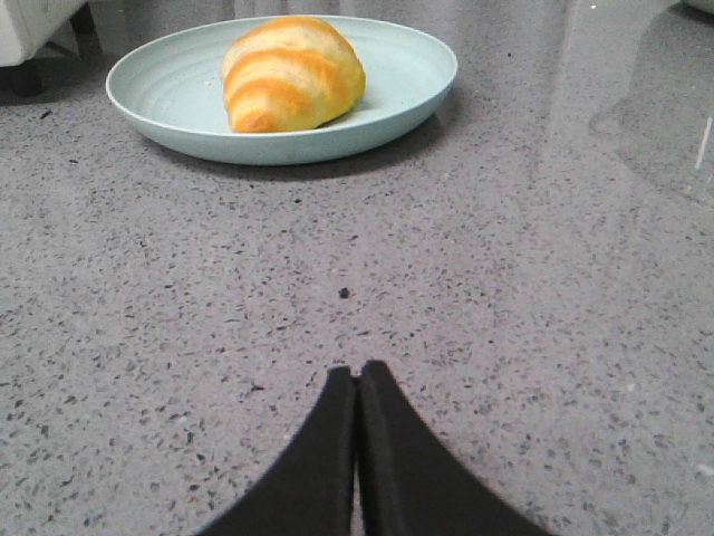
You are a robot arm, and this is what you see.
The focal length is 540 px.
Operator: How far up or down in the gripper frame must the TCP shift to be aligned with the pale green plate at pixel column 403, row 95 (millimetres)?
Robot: The TCP, moving up or down in the gripper's own frame to center on the pale green plate at pixel column 403, row 95, needs to go 45 mm up.
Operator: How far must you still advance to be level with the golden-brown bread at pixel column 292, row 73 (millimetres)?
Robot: 205 mm ahead.
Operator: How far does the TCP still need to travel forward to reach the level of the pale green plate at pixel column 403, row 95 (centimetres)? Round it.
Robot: Close to 26 cm.
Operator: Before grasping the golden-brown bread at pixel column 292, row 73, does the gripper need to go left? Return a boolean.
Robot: true
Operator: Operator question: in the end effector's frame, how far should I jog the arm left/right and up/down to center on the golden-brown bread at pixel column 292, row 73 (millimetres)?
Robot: Go 34 mm to the left and 60 mm up.
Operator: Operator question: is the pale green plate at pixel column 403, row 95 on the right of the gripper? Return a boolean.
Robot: true
